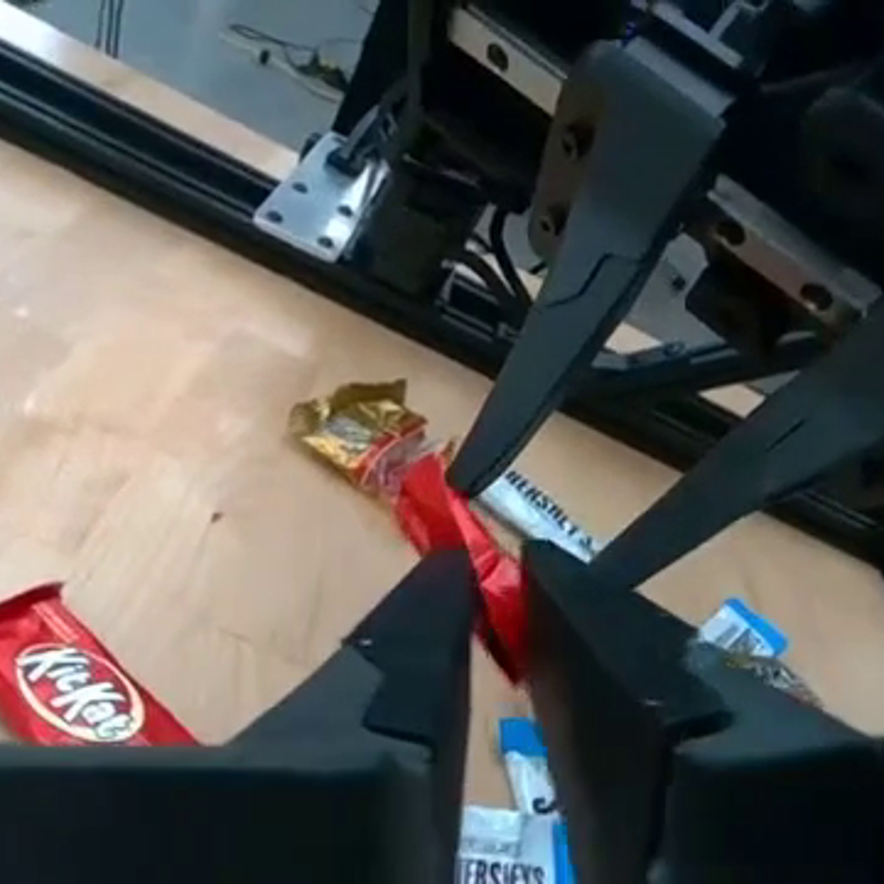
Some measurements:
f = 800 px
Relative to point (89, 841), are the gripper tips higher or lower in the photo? Higher.
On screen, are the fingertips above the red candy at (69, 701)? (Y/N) Y.
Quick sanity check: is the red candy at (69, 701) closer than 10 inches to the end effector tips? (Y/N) Y.
